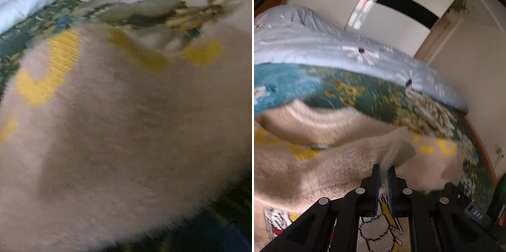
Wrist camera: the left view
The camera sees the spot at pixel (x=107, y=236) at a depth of 0.13 metres.
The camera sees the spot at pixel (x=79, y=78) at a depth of 0.13 metres.
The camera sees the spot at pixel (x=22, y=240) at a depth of 0.13 metres.
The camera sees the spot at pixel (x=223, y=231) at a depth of 0.11 metres.
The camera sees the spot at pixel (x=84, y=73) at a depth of 0.13 metres.
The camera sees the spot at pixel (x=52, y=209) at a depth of 0.13 metres.
